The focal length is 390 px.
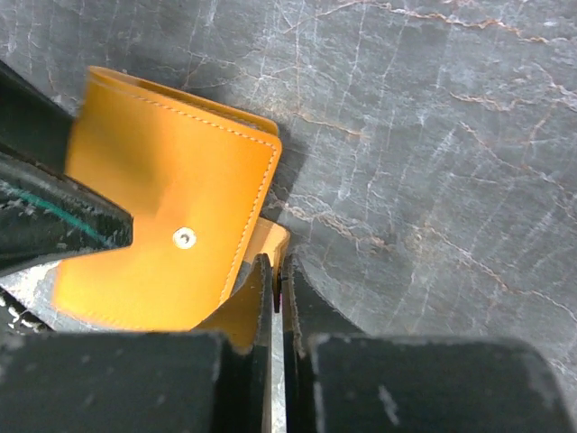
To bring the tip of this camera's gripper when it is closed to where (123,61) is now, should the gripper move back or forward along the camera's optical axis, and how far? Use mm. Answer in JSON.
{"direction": "forward", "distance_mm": 25}

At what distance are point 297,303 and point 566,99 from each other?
12.5cm

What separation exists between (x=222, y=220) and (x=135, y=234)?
0.118ft

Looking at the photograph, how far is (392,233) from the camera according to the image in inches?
6.34

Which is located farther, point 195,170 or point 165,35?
point 165,35

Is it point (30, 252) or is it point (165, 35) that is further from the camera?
point (165, 35)

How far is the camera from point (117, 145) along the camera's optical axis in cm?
14.6

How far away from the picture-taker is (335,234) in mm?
166

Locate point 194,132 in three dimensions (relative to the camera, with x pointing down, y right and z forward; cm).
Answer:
(-3.1, -3.5, 14.3)

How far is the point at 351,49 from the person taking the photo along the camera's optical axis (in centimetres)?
15.3

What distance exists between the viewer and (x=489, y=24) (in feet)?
0.466

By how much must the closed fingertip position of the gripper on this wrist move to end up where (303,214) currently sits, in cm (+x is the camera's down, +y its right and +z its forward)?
(-1.8, 1.0, 1.8)

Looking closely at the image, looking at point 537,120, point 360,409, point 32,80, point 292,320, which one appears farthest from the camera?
point 32,80

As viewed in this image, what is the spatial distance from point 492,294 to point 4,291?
0.808ft

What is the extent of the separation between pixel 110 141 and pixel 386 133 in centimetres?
10.7

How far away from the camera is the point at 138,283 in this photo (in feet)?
0.532

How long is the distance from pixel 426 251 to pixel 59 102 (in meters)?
0.182

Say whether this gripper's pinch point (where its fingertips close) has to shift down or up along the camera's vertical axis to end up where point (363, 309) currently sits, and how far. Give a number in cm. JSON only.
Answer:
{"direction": "down", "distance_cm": 2.3}

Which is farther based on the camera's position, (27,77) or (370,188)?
(27,77)

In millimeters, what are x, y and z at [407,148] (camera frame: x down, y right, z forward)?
(-27, 47, 155)

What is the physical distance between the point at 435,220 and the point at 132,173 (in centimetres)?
12.0

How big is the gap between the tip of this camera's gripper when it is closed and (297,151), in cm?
4.8

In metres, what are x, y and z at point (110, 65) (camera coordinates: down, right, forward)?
(-0.069, -0.082, 0.176)

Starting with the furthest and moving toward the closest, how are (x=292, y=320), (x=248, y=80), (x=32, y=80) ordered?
(x=32, y=80)
(x=248, y=80)
(x=292, y=320)

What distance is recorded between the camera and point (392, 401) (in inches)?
1.21

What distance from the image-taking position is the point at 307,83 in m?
0.159

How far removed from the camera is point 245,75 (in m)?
0.164
